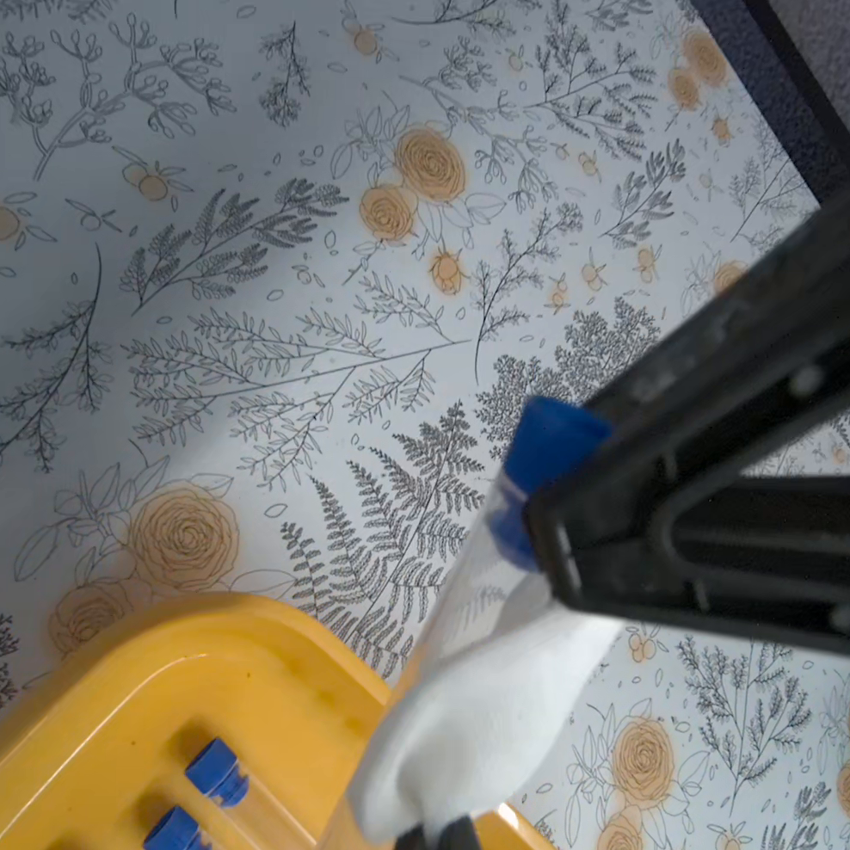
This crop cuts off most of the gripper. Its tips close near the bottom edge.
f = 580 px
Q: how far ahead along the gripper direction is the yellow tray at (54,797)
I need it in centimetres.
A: The yellow tray at (54,797) lies ahead of the gripper tips, along the gripper axis, by 6.7 centimeters.
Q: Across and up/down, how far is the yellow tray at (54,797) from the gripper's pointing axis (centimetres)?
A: The sideways and vertical offset from the gripper's axis to the yellow tray at (54,797) is 12.2 centimeters left and 7.6 centimeters down.
